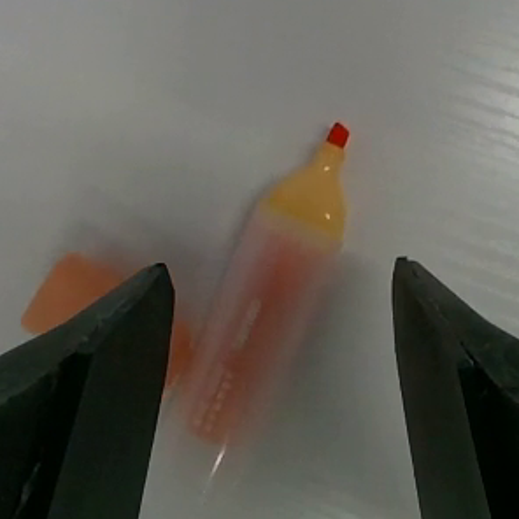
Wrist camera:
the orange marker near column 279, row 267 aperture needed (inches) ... 1
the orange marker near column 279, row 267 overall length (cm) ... 9
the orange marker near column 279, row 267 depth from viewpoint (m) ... 0.17
